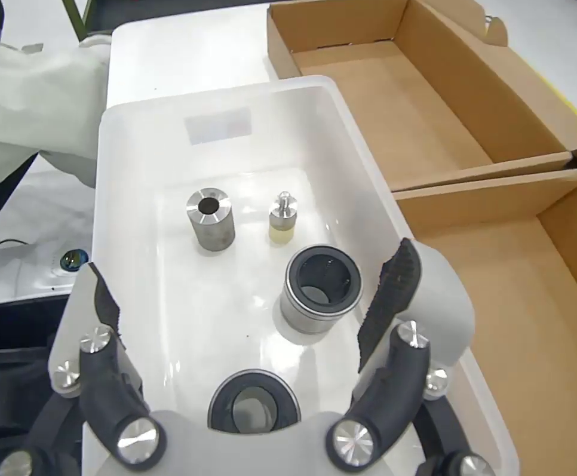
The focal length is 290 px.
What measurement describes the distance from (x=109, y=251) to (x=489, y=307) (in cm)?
31.4

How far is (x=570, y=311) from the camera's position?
26.9cm

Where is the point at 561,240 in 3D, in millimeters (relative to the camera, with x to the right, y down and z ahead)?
(276, 2, 294)

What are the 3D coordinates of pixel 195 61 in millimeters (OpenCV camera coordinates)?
(-139, -263, 416)

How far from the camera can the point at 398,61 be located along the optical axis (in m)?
0.438

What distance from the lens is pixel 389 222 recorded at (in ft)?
0.623

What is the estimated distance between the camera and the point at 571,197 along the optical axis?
283 millimetres

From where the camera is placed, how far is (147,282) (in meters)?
0.252

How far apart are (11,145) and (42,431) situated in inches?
15.35

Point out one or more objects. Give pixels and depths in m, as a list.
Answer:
- tray [221,96]: 0.234 m
- silver cylinder [210,218]: 0.229 m
- black-rimmed sleeve [322,289]: 0.251 m
- small stud [281,218]: 0.241 m

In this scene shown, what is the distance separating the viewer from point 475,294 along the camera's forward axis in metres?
0.269

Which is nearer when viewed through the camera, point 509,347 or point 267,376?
point 267,376

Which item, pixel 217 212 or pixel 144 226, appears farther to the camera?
pixel 144 226

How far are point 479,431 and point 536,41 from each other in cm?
262.9

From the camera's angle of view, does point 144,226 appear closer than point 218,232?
No

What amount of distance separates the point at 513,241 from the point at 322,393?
247 millimetres

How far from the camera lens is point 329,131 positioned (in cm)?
25.2

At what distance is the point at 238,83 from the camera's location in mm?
397
